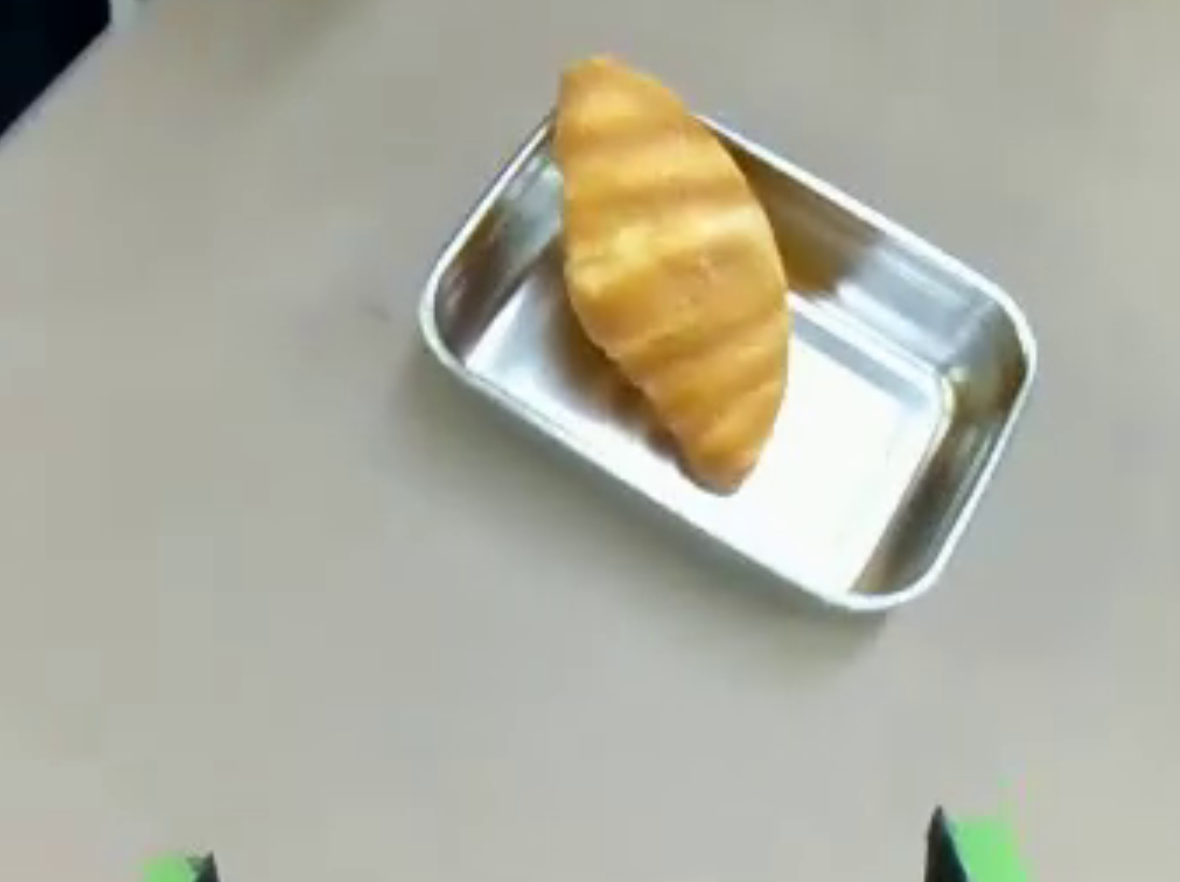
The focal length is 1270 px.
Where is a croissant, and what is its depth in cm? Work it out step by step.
Location: (670, 243)
Opposite edges: (564, 79), (767, 435)
Apparent size = √((767 − 564)² + (435 − 79)²) = 410 px
True size ≈ 13.5 cm
Depth = focal length × true size ÷ apparent size = 1270 × 13.5 ÷ 410 = 41.8 cm
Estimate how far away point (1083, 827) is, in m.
0.41
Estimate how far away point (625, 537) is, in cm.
43.2
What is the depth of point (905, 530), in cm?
43.6
